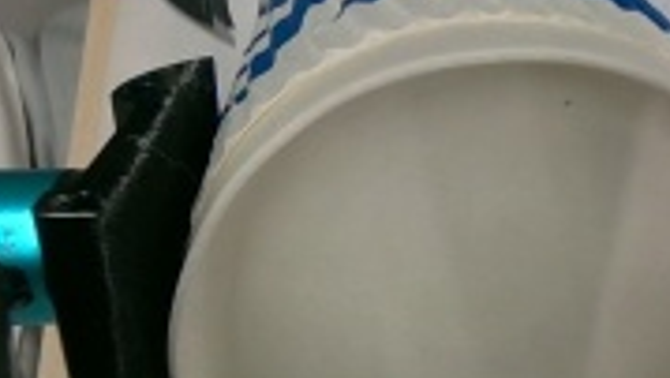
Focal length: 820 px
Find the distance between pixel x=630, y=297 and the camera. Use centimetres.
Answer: Roughly 7.7 cm from the viewpoint.
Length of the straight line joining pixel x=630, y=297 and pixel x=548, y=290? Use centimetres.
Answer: It comes to 0.8 cm.
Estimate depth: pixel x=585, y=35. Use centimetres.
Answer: Around 6.7 cm.
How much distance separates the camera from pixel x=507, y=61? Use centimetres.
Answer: Roughly 6.7 cm.
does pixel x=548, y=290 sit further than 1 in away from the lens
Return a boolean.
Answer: true
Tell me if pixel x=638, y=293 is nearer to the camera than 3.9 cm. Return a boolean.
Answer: false
